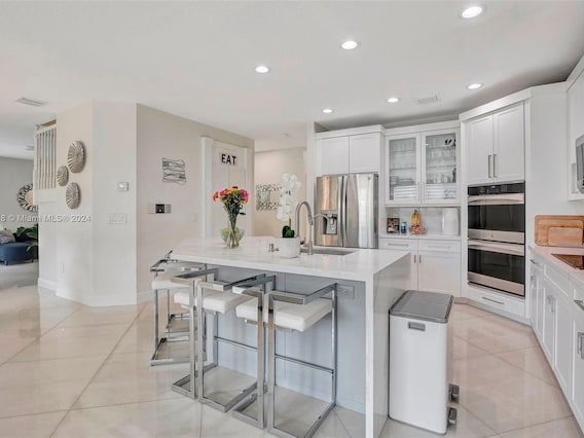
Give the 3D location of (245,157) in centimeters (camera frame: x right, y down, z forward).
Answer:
(-86, -112, 607)

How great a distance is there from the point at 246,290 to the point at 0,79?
3800mm

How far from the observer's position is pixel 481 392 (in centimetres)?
225

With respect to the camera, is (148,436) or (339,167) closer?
(148,436)

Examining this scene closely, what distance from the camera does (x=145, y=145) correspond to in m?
4.41

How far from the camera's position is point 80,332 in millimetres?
3296

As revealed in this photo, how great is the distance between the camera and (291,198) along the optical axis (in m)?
2.18

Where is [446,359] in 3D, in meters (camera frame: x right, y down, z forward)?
(0.83, 0.76, 1.80)

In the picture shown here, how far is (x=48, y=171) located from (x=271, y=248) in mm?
4478

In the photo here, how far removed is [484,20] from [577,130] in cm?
141

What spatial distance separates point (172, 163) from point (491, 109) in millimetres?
4129

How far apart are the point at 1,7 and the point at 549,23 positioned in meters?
3.94

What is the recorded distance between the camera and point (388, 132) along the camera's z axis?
4.87 metres

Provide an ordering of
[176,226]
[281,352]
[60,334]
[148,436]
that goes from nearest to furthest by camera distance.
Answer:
1. [148,436]
2. [281,352]
3. [60,334]
4. [176,226]

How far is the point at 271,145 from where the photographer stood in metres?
6.92

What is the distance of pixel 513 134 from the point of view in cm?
362

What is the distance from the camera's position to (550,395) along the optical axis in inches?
86.6

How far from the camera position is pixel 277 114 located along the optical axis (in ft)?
15.6

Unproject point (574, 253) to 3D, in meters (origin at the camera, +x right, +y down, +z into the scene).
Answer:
(2.22, 0.27, 2.64)

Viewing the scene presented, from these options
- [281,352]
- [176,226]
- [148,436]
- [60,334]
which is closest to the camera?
[148,436]

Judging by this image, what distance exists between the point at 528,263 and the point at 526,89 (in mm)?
1773

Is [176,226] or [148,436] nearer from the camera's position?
[148,436]

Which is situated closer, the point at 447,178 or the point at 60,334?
the point at 60,334
